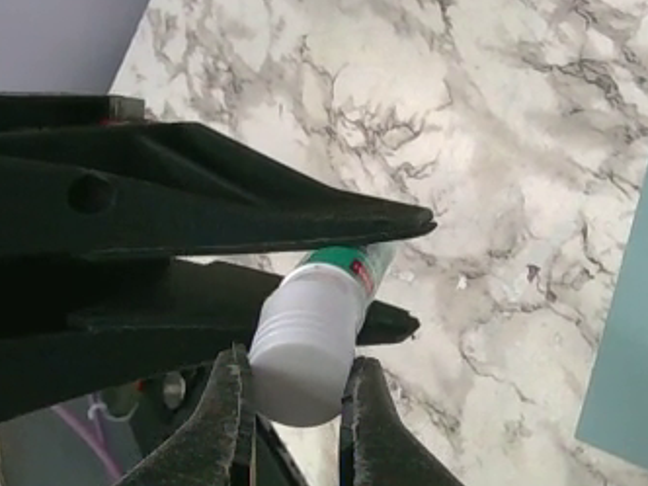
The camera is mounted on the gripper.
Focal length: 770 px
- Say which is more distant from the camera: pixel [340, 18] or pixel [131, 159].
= pixel [340, 18]
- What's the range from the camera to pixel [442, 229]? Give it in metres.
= 0.447
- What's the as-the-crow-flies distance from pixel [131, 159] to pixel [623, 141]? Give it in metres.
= 0.263
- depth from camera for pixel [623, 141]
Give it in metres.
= 0.372
